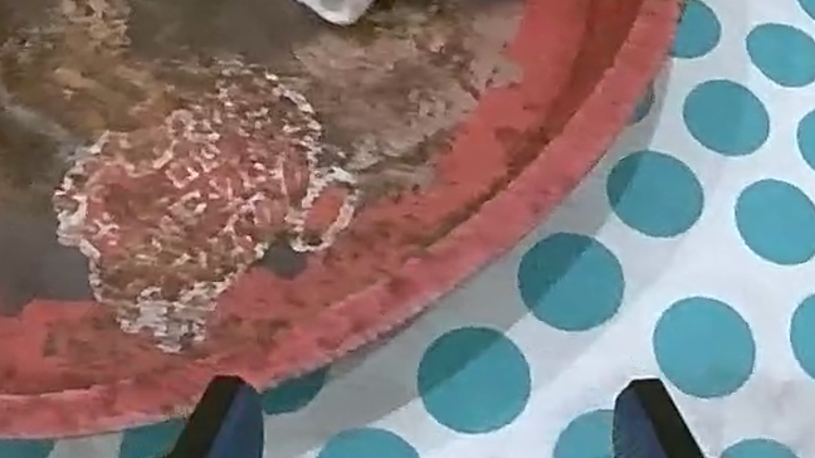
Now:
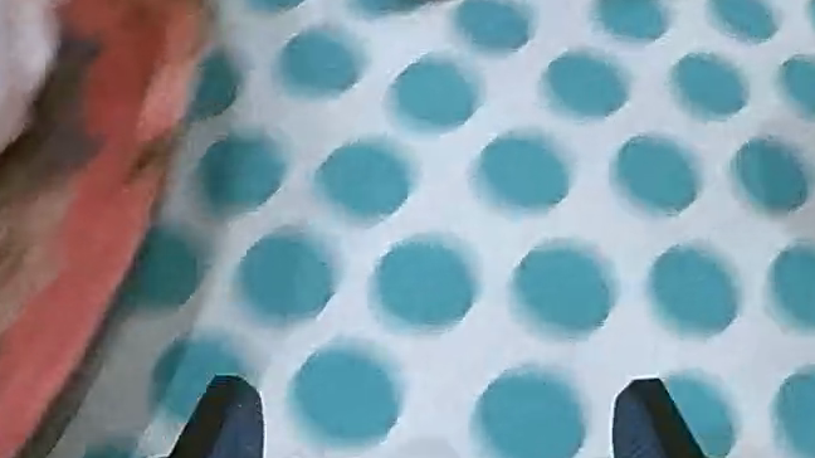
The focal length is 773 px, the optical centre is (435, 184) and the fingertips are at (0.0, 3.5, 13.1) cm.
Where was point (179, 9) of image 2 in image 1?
out of view
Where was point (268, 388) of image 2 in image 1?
[713, 206]
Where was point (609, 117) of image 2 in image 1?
out of view
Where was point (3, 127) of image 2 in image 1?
out of view
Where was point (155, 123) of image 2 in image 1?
out of view
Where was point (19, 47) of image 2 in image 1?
out of view
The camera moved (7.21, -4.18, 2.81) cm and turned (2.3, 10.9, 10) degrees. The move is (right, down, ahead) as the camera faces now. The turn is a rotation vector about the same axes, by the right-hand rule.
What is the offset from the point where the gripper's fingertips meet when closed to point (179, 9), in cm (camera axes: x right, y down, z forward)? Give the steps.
In image 1: out of view, so can't triangulate
Depth ≈ 17.6 cm
Right of the camera ≈ -6.2 cm
Down from the camera ≈ -4.2 cm
Offset = (right, down, depth) - fingertips = (-6.2, -4.2, 17.6) - (0.0, 3.5, 13.1) = (-6.2, -7.7, 4.5) cm
Between the fingers? no
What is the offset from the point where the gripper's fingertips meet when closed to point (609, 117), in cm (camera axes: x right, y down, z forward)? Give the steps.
In image 1: out of view, so can't triangulate
Depth ≈ 21.1 cm
Right of the camera ≈ 4.9 cm
Down from the camera ≈ -1.9 cm
Offset = (right, down, depth) - fingertips = (4.9, -1.9, 21.1) - (0.0, 3.5, 13.1) = (4.9, -5.4, 8.0) cm
Between the fingers? no
